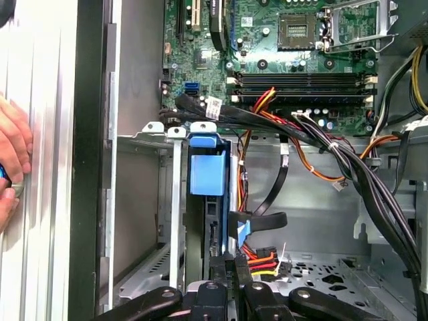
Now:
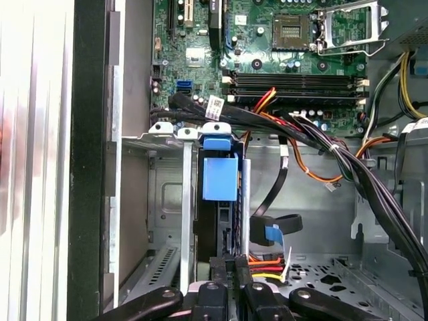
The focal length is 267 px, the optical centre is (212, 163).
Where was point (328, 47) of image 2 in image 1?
[335, 44]
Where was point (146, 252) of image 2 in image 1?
[156, 244]
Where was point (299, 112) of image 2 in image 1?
[303, 111]
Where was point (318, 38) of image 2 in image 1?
[325, 36]
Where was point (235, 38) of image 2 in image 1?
[240, 40]
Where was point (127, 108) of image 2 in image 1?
[134, 110]
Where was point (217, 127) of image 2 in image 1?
[203, 126]
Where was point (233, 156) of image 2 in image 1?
[221, 153]
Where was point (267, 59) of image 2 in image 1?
[272, 59]
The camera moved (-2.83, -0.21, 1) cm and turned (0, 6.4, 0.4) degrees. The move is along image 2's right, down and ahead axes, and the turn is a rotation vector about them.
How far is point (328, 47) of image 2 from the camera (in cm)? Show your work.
In image 1: (335, 44)
Lens distortion: small
Corrected for the turn = (335, 44) rotated by (0, -6.4, -0.4) degrees = (300, 48)
Parallax in x = 300 - 328 = -28 px
Pixels from centre = 300 - 212 = 88 px
Depth = (focal length * move right - pixels from centre * move ahead) / parallax = (267 * (-2.83) - 88 * 1) / (-28) = (-755.61 - 88) / (-28) = -843.61 / (-28) = 30.1 cm
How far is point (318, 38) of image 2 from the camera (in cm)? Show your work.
In image 1: (325, 36)
Lens distortion: small
Corrected for the turn = (325, 36) rotated by (0, -6.4, -0.4) degrees = (290, 40)
Parallax in x = 290 - 318 = -28 px
Pixels from centre = 290 - 212 = 78 px
Depth = (focal length * move right - pixels from centre * move ahead) / parallax = (267 * (-2.83) - 78 * 1) / (-28) = (-755.61 - 78) / (-28) = -833.61 / (-28) = 29.8 cm
